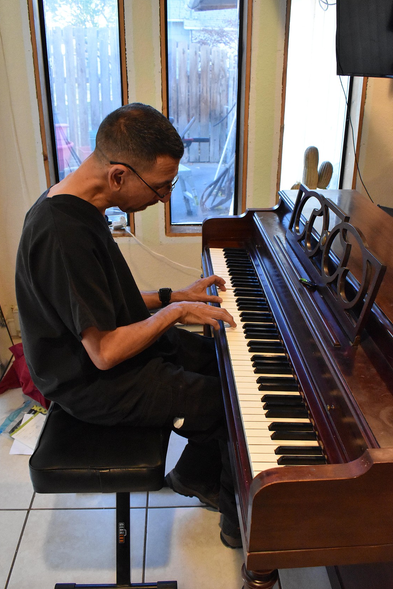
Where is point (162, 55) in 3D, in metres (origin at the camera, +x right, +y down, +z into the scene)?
(-0.19, -1.35, 2.71)

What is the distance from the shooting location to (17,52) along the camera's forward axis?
2587mm

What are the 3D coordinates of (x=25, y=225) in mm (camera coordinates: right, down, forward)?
(-458, -185, 1296)

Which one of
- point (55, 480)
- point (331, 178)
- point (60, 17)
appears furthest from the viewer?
point (331, 178)

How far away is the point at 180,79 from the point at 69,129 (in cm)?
74

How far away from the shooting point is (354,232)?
4.04 feet

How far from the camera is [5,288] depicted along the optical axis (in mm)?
3037

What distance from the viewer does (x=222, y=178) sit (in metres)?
3.23

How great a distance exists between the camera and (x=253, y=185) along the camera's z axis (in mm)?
3008

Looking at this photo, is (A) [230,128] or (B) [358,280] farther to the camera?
(A) [230,128]

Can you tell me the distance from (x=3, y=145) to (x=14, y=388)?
4.49 ft

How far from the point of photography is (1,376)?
2.71 metres

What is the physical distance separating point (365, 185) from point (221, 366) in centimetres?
212

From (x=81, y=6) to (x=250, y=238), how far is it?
1724 mm

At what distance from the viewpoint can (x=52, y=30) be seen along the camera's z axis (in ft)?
9.08

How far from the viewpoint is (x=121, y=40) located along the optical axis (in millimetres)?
2661

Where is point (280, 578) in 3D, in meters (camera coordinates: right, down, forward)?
(0.29, 0.99, 1.69)

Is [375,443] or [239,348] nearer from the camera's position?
[375,443]

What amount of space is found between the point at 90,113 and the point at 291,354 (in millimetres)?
2232

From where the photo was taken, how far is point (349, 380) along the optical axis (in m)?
1.08

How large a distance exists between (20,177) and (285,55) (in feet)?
5.51

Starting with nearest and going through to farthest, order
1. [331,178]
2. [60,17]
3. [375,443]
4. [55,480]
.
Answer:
[375,443]
[55,480]
[60,17]
[331,178]

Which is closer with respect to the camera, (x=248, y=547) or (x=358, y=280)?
(x=248, y=547)
